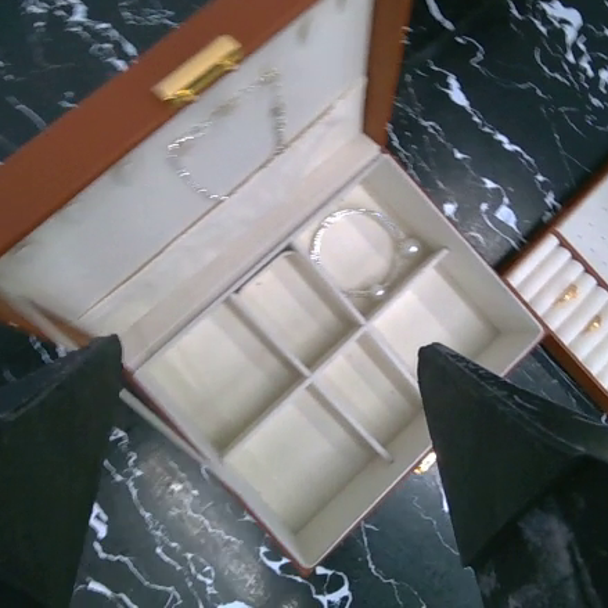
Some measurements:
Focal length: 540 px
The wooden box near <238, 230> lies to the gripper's left.
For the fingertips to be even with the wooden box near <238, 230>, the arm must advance 16 centimetres.
